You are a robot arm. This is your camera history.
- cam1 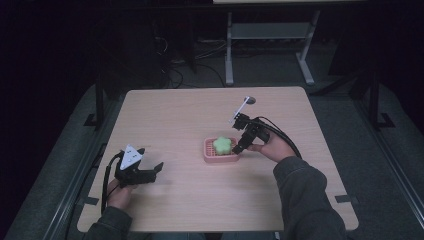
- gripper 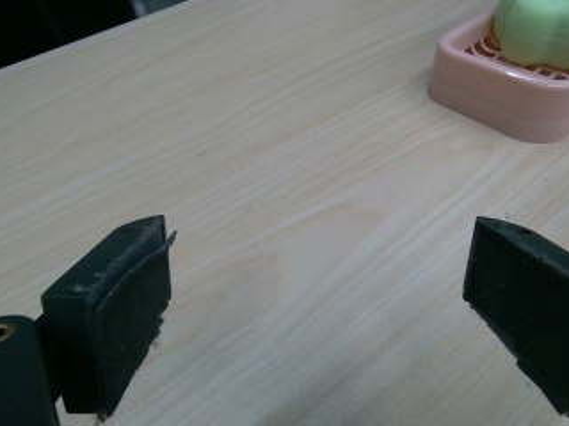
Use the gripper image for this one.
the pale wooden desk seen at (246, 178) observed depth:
22 centimeters
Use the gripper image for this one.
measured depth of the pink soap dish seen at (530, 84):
19 centimeters
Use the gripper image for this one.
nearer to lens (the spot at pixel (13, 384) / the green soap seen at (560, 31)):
the spot at pixel (13, 384)
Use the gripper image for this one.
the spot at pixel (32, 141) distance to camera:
27 centimeters
